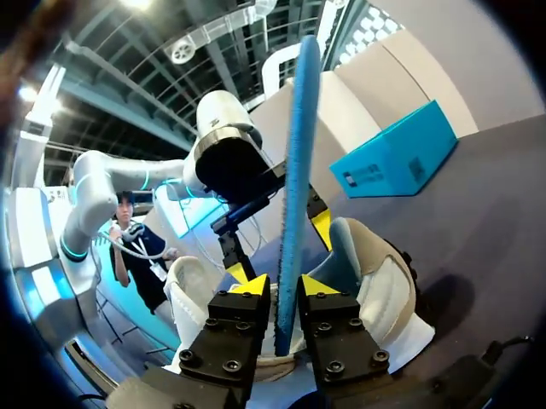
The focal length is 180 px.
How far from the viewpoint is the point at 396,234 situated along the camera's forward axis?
9.72 inches

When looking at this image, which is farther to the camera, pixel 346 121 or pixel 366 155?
pixel 346 121

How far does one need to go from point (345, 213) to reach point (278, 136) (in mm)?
1493

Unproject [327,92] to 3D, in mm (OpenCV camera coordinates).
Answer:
(454, -1261, 1594)

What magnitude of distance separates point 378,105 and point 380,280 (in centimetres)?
221.1

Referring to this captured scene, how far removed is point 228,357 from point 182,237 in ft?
6.81

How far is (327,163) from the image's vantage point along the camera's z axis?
65.86 inches

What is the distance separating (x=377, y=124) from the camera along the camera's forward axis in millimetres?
1757

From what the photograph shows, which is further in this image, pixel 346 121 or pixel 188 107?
pixel 188 107

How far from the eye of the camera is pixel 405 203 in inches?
12.11

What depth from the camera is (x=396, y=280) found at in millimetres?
88

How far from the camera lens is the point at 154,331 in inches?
45.64

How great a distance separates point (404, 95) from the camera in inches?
53.57

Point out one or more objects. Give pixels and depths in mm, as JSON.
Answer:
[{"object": "insole", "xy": [294, 170], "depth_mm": 75}]

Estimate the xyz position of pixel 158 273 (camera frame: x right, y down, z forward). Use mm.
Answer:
(-838, 420, 918)

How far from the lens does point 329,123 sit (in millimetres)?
1536

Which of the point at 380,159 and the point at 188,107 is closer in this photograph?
the point at 380,159

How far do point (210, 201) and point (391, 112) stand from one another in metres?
2.20
